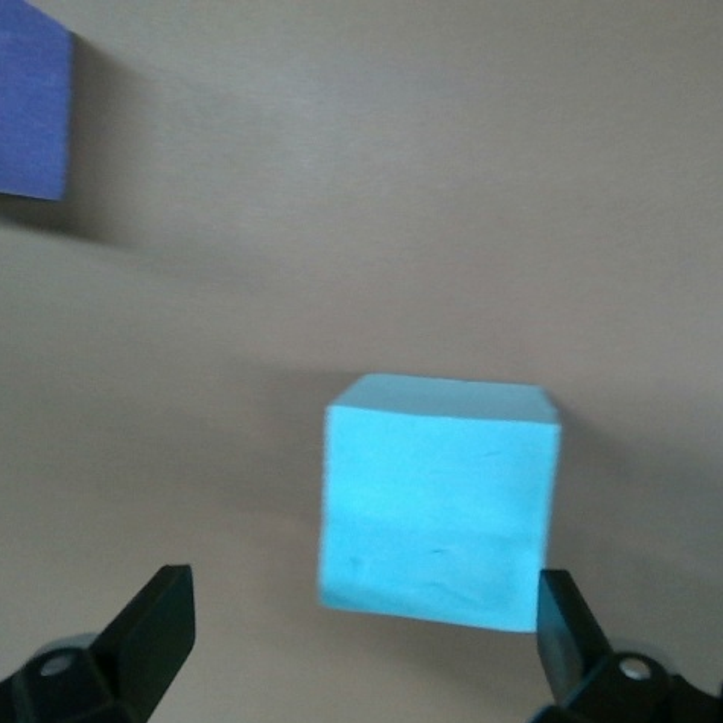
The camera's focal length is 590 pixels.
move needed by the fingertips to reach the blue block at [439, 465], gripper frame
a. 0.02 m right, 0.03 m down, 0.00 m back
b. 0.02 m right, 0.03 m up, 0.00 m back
b
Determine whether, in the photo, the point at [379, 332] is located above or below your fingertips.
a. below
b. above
b
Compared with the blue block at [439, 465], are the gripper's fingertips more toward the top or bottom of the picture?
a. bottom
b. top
a
